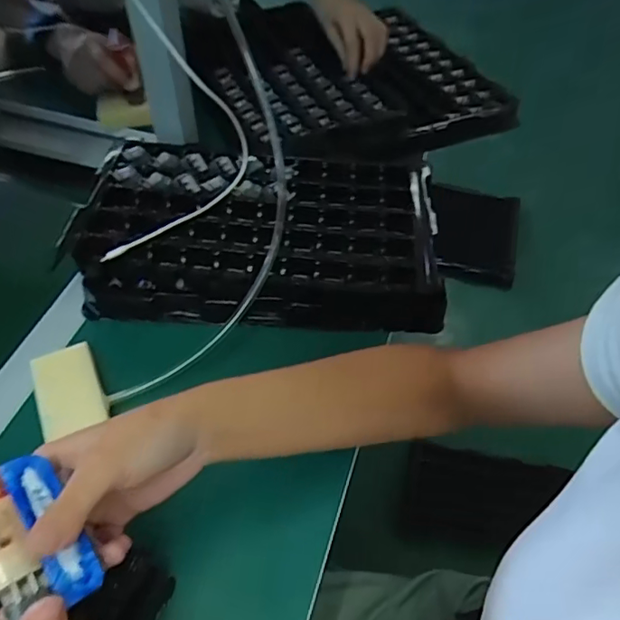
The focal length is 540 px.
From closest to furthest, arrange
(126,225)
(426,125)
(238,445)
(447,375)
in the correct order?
(238,445) < (447,375) < (126,225) < (426,125)

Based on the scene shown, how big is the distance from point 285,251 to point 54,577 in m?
0.342

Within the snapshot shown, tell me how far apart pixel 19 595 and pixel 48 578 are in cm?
1.3

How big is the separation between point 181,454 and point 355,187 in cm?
38.5

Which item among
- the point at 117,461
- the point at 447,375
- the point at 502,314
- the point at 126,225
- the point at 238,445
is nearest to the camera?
the point at 117,461

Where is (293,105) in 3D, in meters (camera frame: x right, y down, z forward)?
(-0.022, -0.272, 0.718)

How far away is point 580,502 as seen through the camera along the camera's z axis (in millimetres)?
274

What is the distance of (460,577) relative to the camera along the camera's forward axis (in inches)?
22.11

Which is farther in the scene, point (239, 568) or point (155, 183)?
point (155, 183)

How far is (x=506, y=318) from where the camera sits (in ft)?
5.248

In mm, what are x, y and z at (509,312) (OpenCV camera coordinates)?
(586, 7, 1591)

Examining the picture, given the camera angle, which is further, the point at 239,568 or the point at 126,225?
the point at 126,225

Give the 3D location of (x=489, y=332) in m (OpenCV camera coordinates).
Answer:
(0.535, 0.066, 1.613)

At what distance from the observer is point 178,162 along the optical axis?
1.988ft

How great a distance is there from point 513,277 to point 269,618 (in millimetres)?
1268

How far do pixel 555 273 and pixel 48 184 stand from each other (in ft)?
4.378

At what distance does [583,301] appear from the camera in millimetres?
1612

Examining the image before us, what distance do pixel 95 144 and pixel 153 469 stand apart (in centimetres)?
57.4

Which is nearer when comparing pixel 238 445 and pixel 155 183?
pixel 238 445

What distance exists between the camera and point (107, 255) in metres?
0.513

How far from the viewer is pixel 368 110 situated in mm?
695

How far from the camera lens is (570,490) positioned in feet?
0.937

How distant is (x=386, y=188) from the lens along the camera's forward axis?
61.2cm
